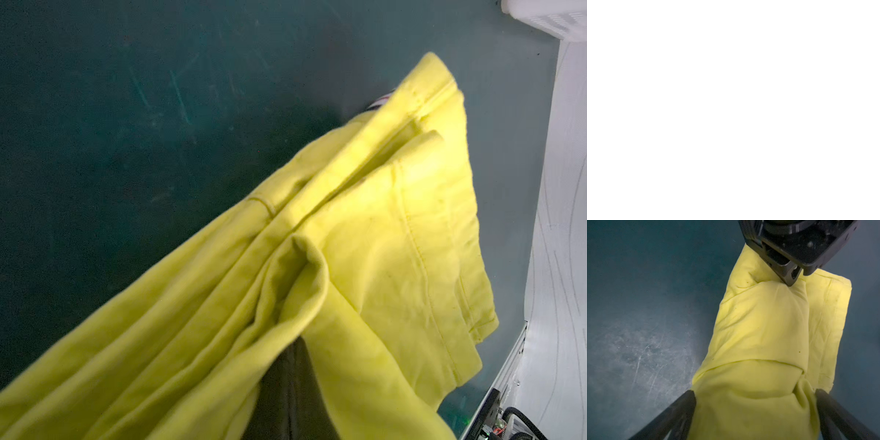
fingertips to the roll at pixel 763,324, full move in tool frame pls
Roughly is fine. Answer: right 1 cm, up 3 cm, forward 5 cm
